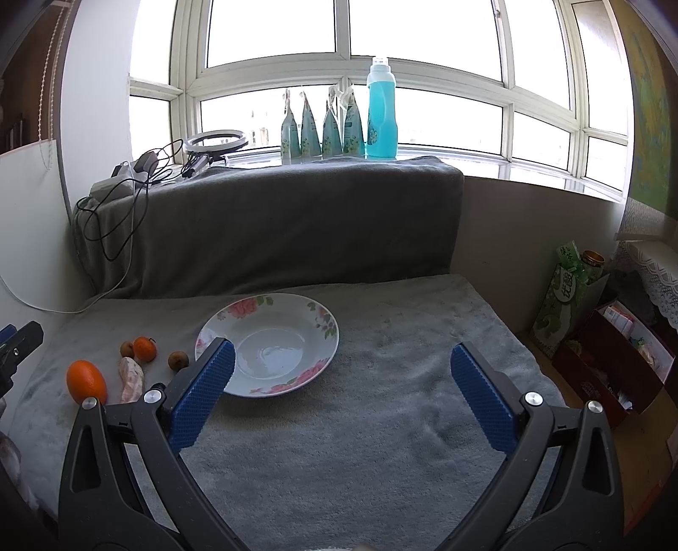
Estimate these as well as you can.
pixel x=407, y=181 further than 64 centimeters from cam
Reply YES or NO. NO
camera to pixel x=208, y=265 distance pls Somewhere near 42.9 centimeters.
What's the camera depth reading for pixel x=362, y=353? Roughly 30.9 centimeters from the viewpoint.
